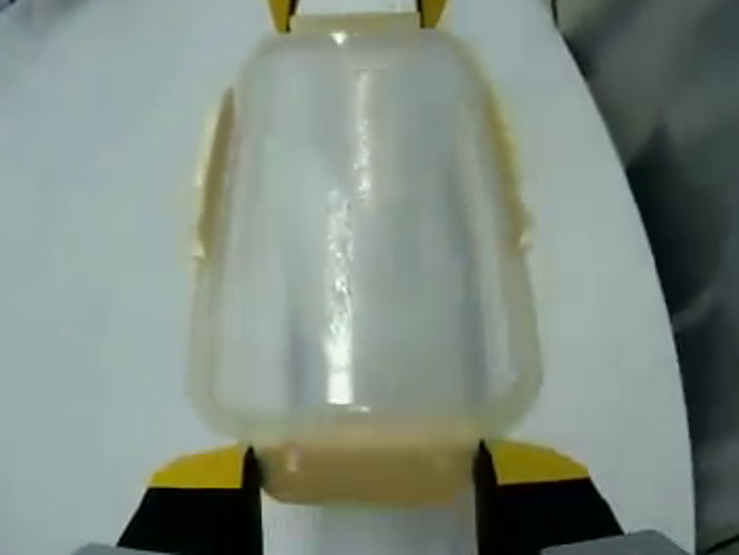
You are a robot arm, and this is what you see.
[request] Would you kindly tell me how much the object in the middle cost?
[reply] I can't tell its price from the photo.
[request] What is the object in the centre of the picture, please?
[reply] A clear plastic container with clip-like flaps
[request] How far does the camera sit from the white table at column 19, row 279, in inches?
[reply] Approx. 11.5 inches.
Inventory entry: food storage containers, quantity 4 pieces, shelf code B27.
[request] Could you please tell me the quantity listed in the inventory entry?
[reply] The listed quantity is 4 pieces.
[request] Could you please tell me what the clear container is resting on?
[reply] The clear container is resting on a white surface.
